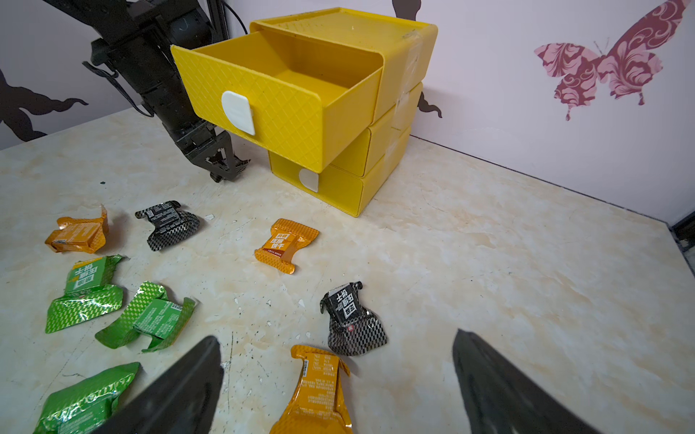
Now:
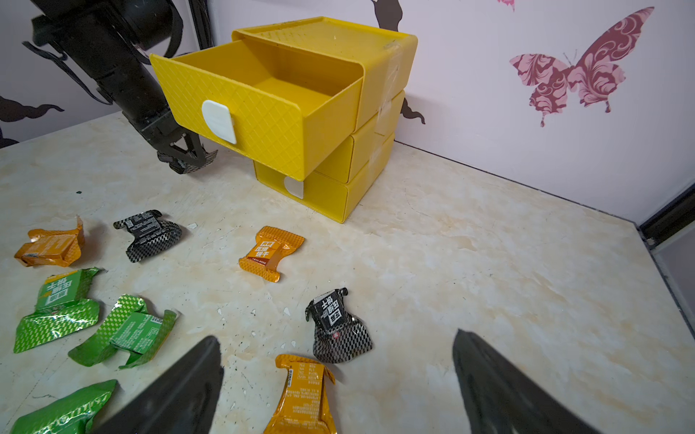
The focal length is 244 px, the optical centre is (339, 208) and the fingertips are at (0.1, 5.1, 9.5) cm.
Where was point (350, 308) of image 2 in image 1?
[365, 302]
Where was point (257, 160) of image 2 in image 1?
[275, 151]
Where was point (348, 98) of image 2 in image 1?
[367, 88]
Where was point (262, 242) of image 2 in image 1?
[278, 234]
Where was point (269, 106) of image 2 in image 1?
[289, 96]
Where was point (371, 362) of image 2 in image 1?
[385, 357]
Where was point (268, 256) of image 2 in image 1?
[283, 248]
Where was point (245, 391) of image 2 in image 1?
[261, 379]
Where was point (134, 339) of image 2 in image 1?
[155, 324]
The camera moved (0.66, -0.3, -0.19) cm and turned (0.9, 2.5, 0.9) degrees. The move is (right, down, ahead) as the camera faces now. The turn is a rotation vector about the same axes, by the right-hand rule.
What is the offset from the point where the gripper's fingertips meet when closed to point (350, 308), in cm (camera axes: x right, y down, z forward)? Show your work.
Match in image 1: (365, 302)
Lens distortion: small
Corrected for the turn = (365, 302) rotated by (-0.9, -2.5, -0.9) degrees = (356, 306)
Shift in x = 356 - 350 = 6 px, too small to triangulate
Depth: about 30.8 cm
Right of the camera: about 1.5 cm
Down from the camera: about 11.8 cm
From the fingertips = (right, down, depth) - fingertips = (1.5, 11.8, 30.8) - (0.1, 5.1, 9.5) = (1.4, 6.7, 21.3) cm
Between the fingers? no
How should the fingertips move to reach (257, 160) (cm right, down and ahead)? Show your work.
Match in image 1: (275, 151)
Lens distortion: small
Corrected for the turn = (275, 151) rotated by (-0.9, -2.5, -0.9) degrees = (263, 155)
Shift in x = 263 - 257 = 6 px, too small to triangulate
Depth: about 24.4 cm
Right of the camera: about -8.1 cm
Down from the camera: about -4.5 cm
From the fingertips = (right, down, depth) - fingertips = (-8.1, -4.5, 24.4) - (0.1, 5.1, 9.5) = (-8.2, -9.6, 14.9) cm
Between the fingers? no
